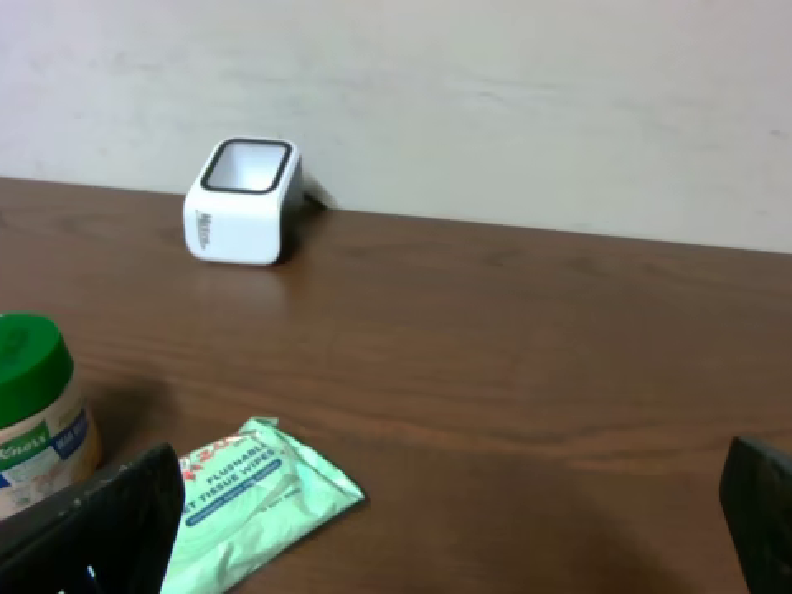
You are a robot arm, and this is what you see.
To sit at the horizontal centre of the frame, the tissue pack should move right.
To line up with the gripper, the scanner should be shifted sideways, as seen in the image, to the right.
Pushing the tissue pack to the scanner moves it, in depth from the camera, farther
